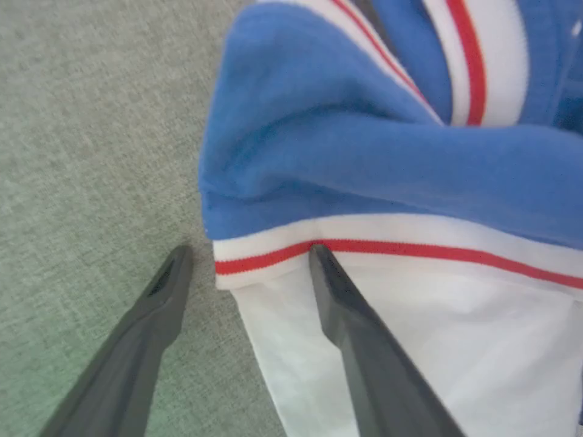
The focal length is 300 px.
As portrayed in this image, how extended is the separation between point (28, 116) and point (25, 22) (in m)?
0.031

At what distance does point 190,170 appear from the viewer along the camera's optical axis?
0.285 feet

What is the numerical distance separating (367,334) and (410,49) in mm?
90

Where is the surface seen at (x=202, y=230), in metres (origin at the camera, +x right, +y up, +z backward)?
(-0.027, -0.004, -0.088)

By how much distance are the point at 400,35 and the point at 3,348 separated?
15.1 centimetres

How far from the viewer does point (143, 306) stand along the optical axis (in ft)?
0.229

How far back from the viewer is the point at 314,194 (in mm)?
100

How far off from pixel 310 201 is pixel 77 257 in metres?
0.071

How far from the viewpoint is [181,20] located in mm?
89

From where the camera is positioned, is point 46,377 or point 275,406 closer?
point 46,377

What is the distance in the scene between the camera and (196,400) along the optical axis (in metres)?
0.088

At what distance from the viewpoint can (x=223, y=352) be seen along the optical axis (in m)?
0.092

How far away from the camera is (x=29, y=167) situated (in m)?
0.075

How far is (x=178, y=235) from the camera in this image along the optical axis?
0.085m

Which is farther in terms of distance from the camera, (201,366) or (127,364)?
(201,366)

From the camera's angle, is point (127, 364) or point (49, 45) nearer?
point (127, 364)

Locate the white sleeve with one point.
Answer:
[421,339]

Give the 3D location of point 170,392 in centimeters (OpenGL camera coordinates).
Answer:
(-3.6, -5.2, -8.6)
